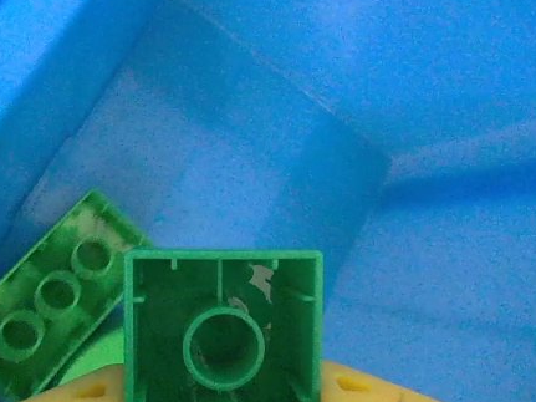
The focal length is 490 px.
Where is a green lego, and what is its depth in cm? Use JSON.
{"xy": [34, 320], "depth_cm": 14.7}
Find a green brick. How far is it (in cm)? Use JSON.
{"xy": [235, 342], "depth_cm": 8.3}
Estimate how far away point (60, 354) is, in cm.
14.9
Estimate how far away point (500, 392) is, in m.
0.122
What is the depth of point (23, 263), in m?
0.148
